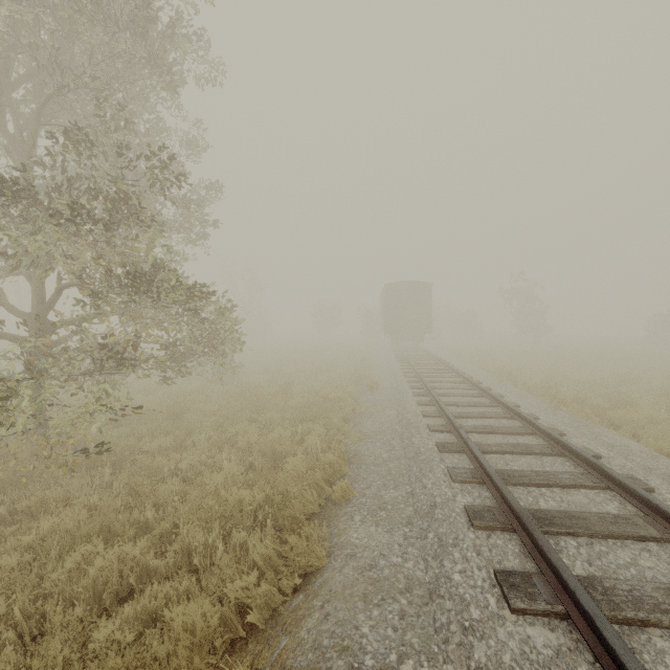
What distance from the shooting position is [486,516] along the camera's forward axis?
147 inches

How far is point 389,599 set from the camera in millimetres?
2900

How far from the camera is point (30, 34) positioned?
6031 millimetres

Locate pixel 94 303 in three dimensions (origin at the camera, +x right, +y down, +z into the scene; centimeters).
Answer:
(-366, -49, 511)

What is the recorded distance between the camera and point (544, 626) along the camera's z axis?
2461mm

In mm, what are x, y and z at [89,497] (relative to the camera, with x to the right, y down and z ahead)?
(-3687, 2445, 5031)

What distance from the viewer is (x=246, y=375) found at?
15.0 m

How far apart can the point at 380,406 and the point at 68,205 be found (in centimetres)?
778

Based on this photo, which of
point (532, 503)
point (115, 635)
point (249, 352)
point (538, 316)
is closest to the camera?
point (115, 635)

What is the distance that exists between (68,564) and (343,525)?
114 inches

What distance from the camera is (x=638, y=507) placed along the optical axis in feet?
12.6

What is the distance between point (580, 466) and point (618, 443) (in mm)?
2310

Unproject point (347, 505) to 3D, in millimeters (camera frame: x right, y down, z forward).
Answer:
(161, 2275, 4480)

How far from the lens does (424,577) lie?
314 cm

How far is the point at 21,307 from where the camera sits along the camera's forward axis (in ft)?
111

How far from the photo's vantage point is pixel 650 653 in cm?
226

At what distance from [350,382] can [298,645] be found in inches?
451

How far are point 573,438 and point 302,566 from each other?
556 cm

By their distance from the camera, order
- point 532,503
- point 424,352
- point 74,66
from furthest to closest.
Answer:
point 424,352 > point 74,66 > point 532,503

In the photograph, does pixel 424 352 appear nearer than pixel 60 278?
No

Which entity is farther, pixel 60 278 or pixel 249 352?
pixel 249 352

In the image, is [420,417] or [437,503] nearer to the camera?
[437,503]

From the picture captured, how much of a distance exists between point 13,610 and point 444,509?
4.55m
